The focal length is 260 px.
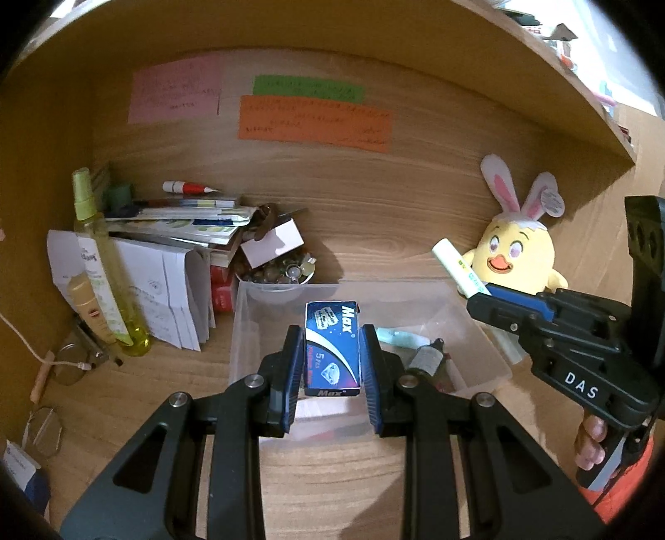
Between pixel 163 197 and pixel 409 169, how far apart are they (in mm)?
368

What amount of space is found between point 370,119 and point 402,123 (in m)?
0.047

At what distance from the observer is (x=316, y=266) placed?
0.411 metres

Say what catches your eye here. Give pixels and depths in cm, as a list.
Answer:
- blue box (331, 347): 12.0 cm

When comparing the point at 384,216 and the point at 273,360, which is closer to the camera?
the point at 273,360

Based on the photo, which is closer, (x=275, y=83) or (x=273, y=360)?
(x=273, y=360)

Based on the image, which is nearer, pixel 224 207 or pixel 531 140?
pixel 224 207

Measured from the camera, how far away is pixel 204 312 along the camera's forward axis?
26.5 centimetres

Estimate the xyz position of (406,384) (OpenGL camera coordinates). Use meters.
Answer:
(0.024, -0.038, -0.076)

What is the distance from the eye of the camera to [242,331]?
0.216m

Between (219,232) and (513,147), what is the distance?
48.2 cm

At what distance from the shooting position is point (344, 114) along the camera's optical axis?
294mm

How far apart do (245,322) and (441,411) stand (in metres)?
0.215

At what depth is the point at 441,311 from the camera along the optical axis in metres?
0.316

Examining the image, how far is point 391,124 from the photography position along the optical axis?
30.8cm

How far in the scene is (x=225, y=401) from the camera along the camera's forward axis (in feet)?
0.216

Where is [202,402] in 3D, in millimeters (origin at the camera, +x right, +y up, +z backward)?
(-44, -45, -70)

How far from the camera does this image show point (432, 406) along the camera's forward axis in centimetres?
6.4
